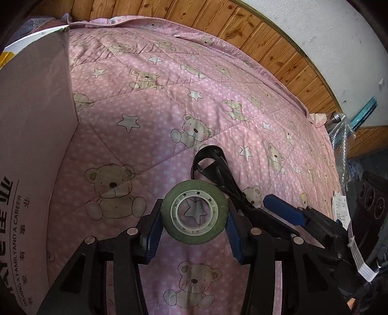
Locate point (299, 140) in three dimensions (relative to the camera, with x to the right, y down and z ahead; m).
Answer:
(0.333, -0.075, 0.380)

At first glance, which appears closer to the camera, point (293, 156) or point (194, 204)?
point (194, 204)

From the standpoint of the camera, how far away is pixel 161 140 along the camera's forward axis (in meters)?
0.17

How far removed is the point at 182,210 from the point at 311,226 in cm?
15.0

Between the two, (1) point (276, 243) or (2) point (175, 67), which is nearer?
(1) point (276, 243)

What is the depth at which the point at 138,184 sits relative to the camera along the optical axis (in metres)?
0.14

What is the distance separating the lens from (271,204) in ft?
0.51

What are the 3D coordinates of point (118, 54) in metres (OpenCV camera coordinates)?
(-0.150, -0.218, 0.207)

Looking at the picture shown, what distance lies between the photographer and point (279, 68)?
42.8 centimetres

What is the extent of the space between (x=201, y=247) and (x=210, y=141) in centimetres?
13.6

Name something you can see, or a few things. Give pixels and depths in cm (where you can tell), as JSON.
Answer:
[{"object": "pink blanket", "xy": [218, 96], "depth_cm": 26.4}, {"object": "cardboard box", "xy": [31, 145]}]

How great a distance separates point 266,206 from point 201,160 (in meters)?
0.10

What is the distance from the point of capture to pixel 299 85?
47.9 centimetres

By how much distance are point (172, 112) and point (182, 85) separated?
0.07 meters

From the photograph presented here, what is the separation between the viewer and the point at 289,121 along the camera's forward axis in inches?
15.93

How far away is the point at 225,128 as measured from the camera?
0.23 metres

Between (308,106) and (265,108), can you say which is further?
(308,106)

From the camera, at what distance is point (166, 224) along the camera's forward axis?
9.9cm
